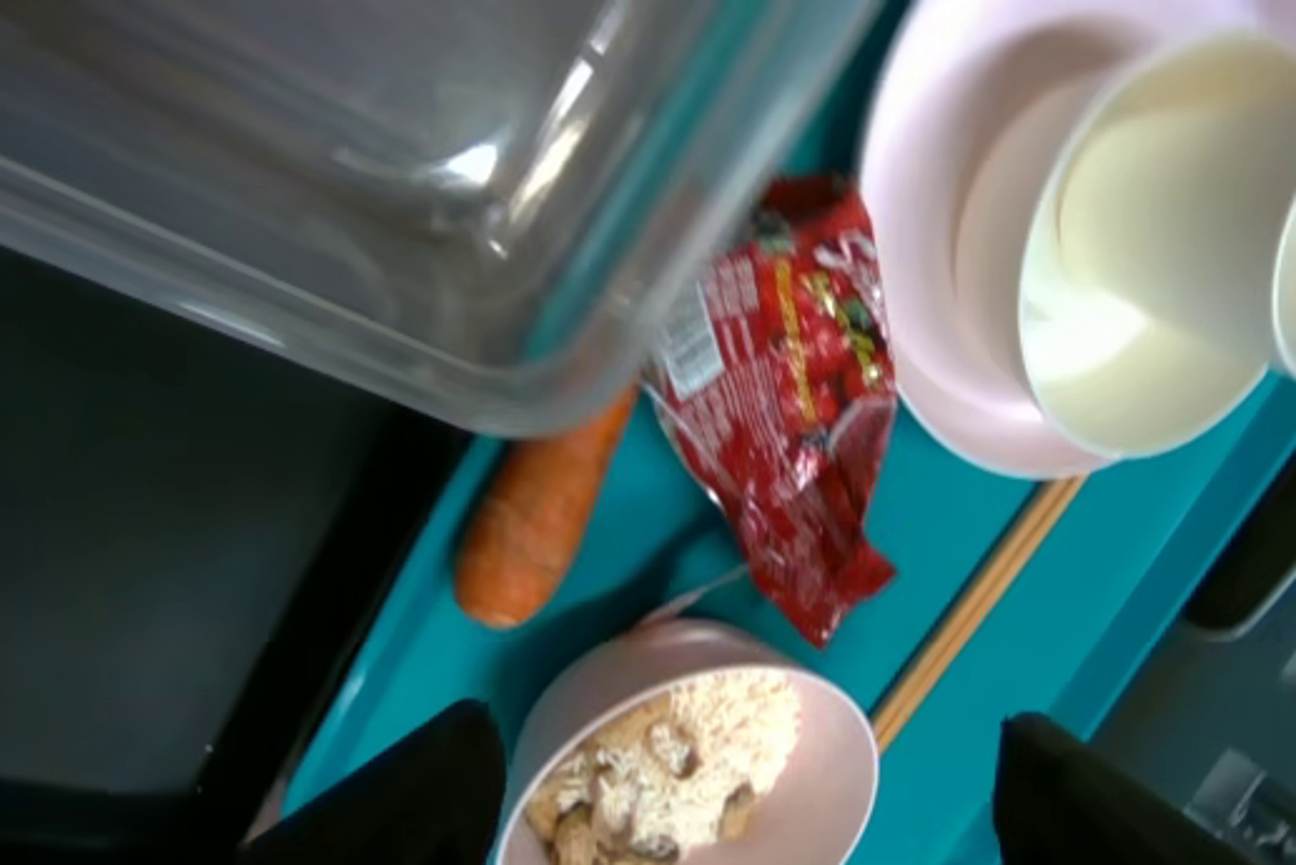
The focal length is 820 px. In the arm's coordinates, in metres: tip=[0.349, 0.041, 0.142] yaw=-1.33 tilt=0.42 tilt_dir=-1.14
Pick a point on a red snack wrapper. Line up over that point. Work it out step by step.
Red snack wrapper: at (775, 367)
Spot straight below the gripper: (533, 393)
Error right in the picture ≈ 0.064 m
Error up in the picture ≈ 0.005 m
Picture right, in the arm's axes = (cos(yaw), sin(yaw)) = (cos(-1.33), sin(-1.33)) = (0.238, -0.971)
Picture up, in the arm's axes = (-sin(yaw), cos(yaw)) = (0.971, 0.238)
Move = error right × picture right + error up × picture up = 0.064 × (0.238, -0.971) + 0.005 × (0.971, 0.238) = (0.020, -0.061) m
New position = tip + move = (0.349, 0.041) + (0.020, -0.061) = (0.369, -0.020) m
Distance to move = √(0.020² + (-0.061)²) = 0.064 m
Lined up before moving (within 0.02 m)? 0.064 ≥ 0.02, so no
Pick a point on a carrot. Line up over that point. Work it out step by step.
Carrot: at (530, 522)
Spot straight below the gripper: (533, 393)
Error right in the picture ≈ -0.006 m
Error up in the picture ≈ -0.026 m
Picture right, in the arm's axes = (cos(yaw), sin(yaw)) = (cos(-1.33), sin(-1.33)) = (0.238, -0.971)
Picture up, in the arm's axes = (-sin(yaw), cos(yaw)) = (0.971, 0.238)
Move = error right × picture right + error up × picture up = -0.006 × (0.238, -0.971) + (-0.026) × (0.971, 0.238) = (-0.027, 0.000) m
New position = tip + move = (0.349, 0.041) + (-0.027, 0.000) = (0.322, 0.041) m
Distance to move = √((-0.027)² + 0.000²) = 0.027 m
Lined up before moving (within 0.02 m)? 0.027 ≥ 0.02, so no
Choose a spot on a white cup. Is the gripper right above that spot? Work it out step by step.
White cup: at (1277, 209)
Spot straight below the gripper: (533, 393)
Error right in the picture ≈ 0.152 m
Error up in the picture ≈ 0.051 m
Picture right, in the arm's axes = (cos(yaw), sin(yaw)) = (cos(-1.33), sin(-1.33)) = (0.238, -0.971)
Picture up, in the arm's axes = (-sin(yaw), cos(yaw)) = (0.971, 0.238)
Move = error right × picture right + error up × picture up = 0.152 × (0.238, -0.971) + 0.051 × (0.971, 0.238) = (0.086, -0.135) m
New position = tip + move = (0.349, 0.041) + (0.086, -0.135) = (0.435, -0.094) m
Distance to move = √(0.086² + (-0.135)²) = 0.160 m
Lined up (within 0.02 m)? 0.160 ≥ 0.02, so no
